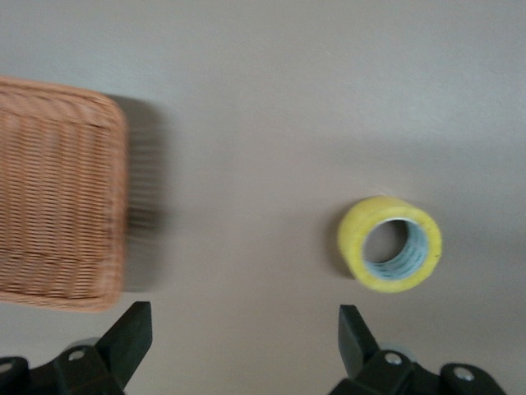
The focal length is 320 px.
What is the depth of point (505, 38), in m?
0.36
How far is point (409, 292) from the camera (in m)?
0.43
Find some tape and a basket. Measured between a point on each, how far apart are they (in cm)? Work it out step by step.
Tape: pixel (400, 273), depth ≈ 38.7 cm
Basket: pixel (62, 133), depth ≈ 36.8 cm
Offset in the image plane ≈ 43.4 cm
Depth offset = 38.7 - 36.8 = 1.9 cm
Total distance = √(offset in the image plane² + depth offset²) = √(43.4² + 1.9²) = 43.4 cm
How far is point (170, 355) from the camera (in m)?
0.45
